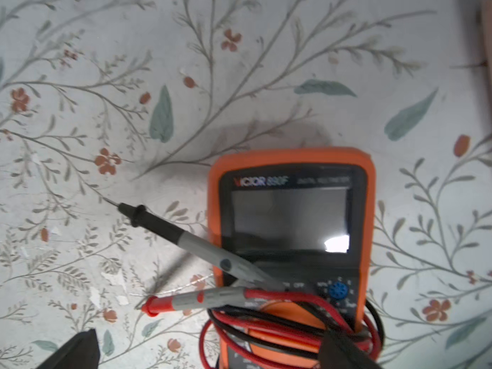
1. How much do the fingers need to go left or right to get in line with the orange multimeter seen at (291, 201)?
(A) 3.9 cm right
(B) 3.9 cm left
A
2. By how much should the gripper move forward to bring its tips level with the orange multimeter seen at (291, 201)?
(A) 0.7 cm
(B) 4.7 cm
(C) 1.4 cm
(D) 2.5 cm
B
